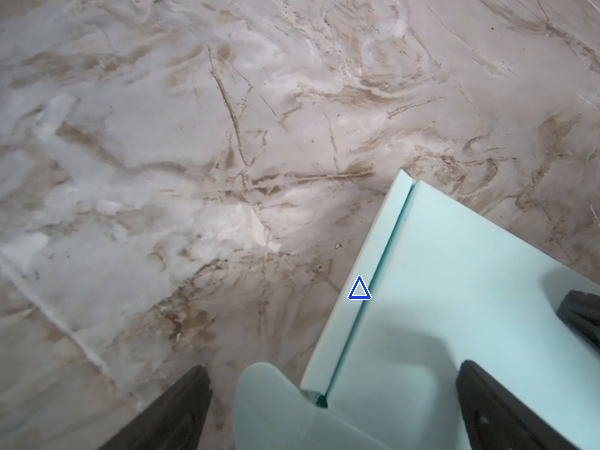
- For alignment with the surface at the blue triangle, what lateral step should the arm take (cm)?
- Centering the tool tip on the surface at the blue triangle calls for a sideways translation of 1.3 centimetres right.
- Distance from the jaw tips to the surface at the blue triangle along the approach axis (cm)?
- The approach depth from the fingertips to the surface at the blue triangle is about 2.3 centimetres.
